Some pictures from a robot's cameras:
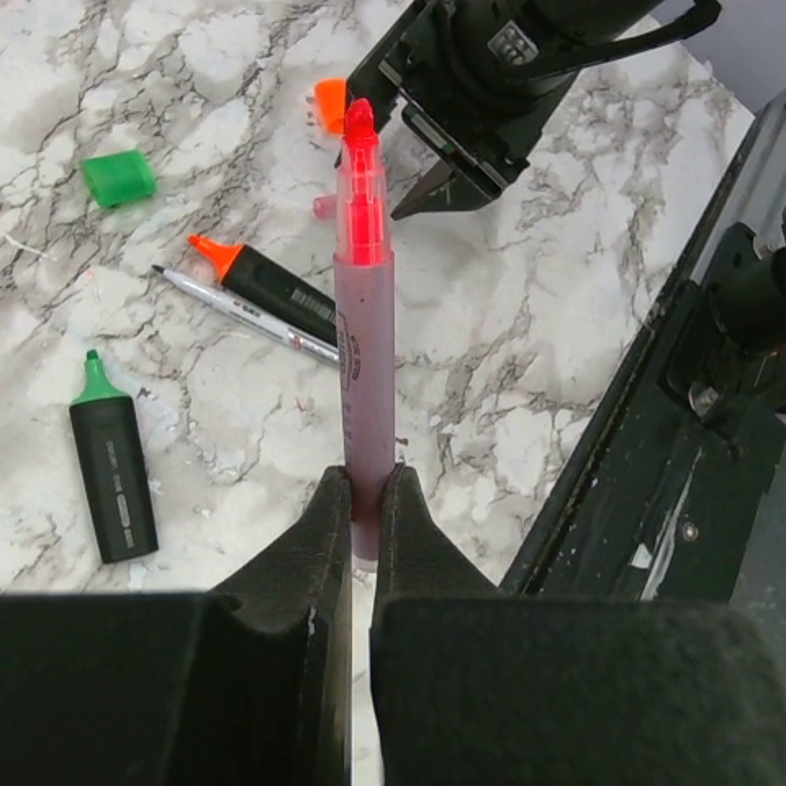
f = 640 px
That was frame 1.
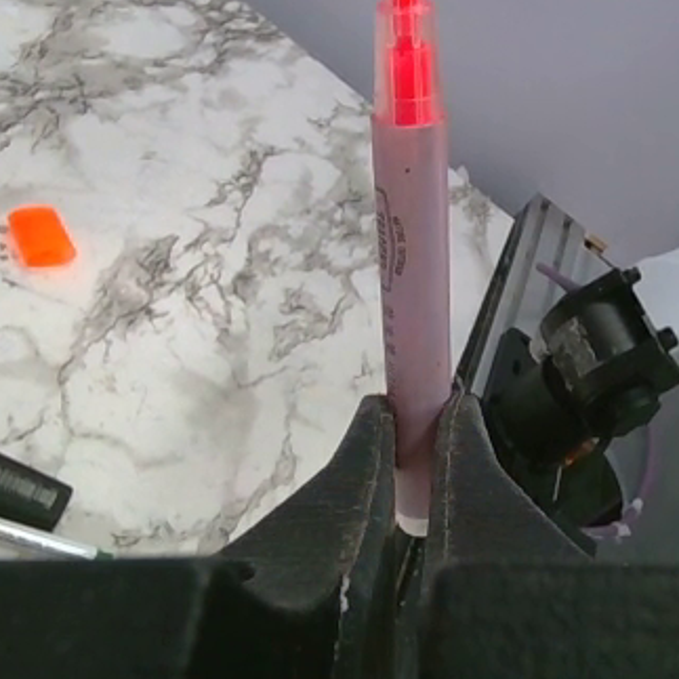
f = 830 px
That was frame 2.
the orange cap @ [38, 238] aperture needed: 2.6 centimeters
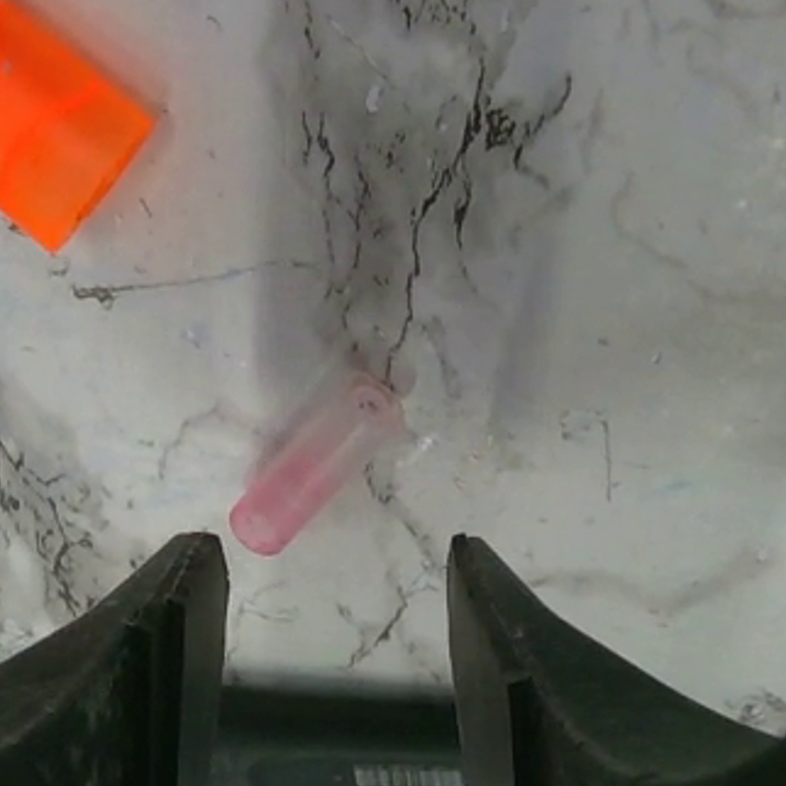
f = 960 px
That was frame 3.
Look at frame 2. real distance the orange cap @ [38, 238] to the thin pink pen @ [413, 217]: 39.0 centimeters
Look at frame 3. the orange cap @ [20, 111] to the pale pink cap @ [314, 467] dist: 7.8 centimeters
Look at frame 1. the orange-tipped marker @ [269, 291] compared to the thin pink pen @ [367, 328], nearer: The thin pink pen
